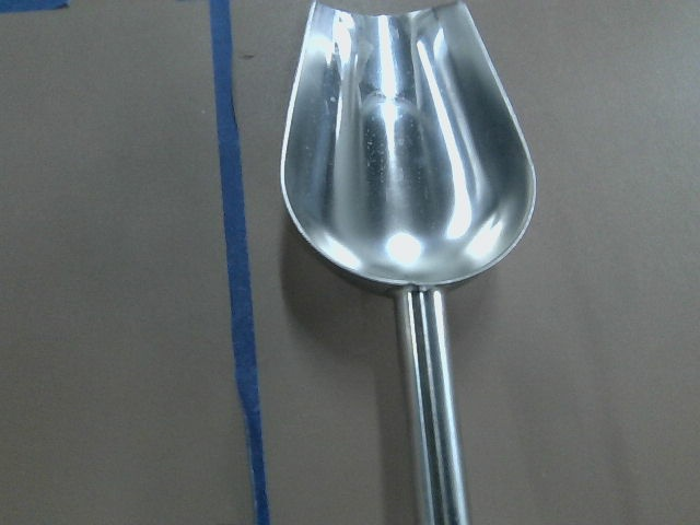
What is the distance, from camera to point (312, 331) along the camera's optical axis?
223 mm

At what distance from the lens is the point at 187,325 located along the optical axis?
0.220 m

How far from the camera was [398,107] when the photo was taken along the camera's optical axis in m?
0.236

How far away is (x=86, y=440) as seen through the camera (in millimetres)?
209

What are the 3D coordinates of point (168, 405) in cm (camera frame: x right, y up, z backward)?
(-7.7, -6.1, -21.4)

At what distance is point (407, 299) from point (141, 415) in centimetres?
12.2

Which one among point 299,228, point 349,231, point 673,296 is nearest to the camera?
point 299,228

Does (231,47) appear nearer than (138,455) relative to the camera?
No

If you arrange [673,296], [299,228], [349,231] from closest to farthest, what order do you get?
[299,228] → [349,231] → [673,296]

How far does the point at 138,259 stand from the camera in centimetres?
22.4

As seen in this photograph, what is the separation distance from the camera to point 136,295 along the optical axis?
221 mm

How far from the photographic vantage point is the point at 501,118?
220 mm

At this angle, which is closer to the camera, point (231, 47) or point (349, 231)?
point (349, 231)

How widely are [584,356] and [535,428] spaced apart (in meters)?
0.040

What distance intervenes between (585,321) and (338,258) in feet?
0.393

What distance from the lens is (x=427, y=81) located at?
0.779 feet

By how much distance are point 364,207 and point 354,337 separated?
0.058 meters

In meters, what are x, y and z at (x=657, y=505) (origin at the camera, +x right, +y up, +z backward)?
(0.133, -0.107, -0.219)

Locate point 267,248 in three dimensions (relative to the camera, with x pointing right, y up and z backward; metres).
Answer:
(-0.038, 0.005, -0.229)

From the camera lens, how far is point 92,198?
8.97 inches

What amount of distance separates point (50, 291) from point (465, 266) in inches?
6.97

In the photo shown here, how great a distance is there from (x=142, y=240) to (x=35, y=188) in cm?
5.4

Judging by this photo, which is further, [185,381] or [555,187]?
[555,187]
